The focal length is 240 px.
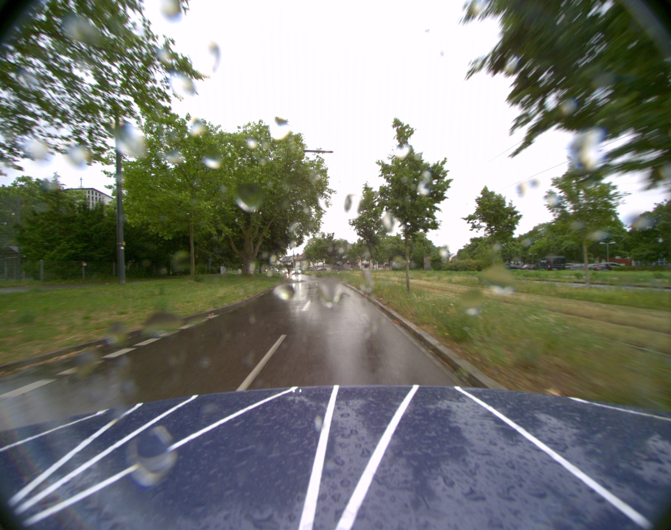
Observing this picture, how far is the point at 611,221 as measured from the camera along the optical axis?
11.4m

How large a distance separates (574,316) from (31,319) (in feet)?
48.5

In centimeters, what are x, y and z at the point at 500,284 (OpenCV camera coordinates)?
(1082, 114, 1563)

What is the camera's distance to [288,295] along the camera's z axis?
565 inches

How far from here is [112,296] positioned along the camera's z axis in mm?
10189

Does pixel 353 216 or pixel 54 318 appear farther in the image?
pixel 353 216

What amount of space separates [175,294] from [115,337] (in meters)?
7.14

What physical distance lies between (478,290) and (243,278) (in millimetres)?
20477

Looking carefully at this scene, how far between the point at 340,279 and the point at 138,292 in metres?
15.8

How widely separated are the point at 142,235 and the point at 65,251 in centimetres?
752

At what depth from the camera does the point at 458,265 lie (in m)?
38.8

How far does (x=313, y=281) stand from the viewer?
26.5 meters

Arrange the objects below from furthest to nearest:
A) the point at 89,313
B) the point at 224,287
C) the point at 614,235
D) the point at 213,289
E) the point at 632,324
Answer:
the point at 614,235 > the point at 224,287 > the point at 213,289 > the point at 89,313 > the point at 632,324

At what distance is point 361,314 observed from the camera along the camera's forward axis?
828 cm

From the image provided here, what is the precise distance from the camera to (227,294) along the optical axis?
13489 mm

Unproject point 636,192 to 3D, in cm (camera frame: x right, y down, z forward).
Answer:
(246, -61, 193)

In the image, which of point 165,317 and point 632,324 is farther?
point 165,317

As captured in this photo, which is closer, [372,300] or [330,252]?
[372,300]

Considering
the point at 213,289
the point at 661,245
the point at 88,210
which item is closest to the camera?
the point at 213,289

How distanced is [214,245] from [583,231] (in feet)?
172

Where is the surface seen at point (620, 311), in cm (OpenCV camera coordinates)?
(927, 143, 770)

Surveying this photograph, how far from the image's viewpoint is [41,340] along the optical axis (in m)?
5.19

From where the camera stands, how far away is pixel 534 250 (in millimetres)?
63721
